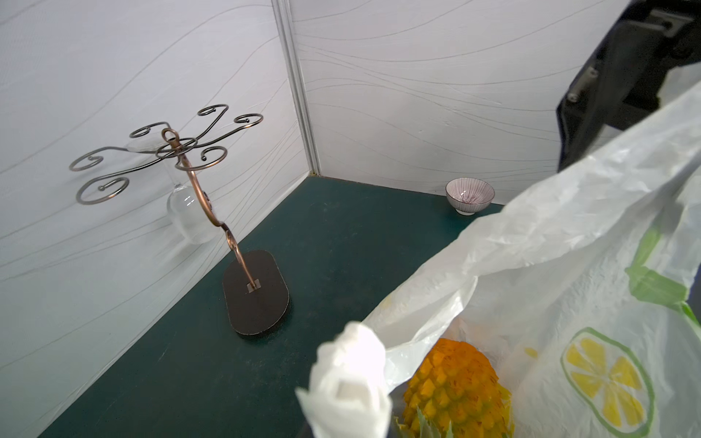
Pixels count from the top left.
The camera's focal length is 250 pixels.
Estimate the camera's range to the small bowl at pixel x=469, y=196.
Somewhere near 64.0 centimeters.
Taking depth into account, what's the distance between the small bowl at pixel x=469, y=196 and the point at x=320, y=41?
Best guess: 56.1 centimeters.
Give the depth of the point at x=382, y=120 relative to the camera.
The depth is 72.2 centimeters.
depth of the point at x=466, y=51
It's about 55.0 centimeters away.
What's the camera depth reading for the point at x=91, y=219?
Roughly 40.0 centimeters from the viewpoint.
In terms of depth, which comes first from the camera: the point at x=320, y=41 or the point at x=146, y=305?
Pretty sure it's the point at x=146, y=305.
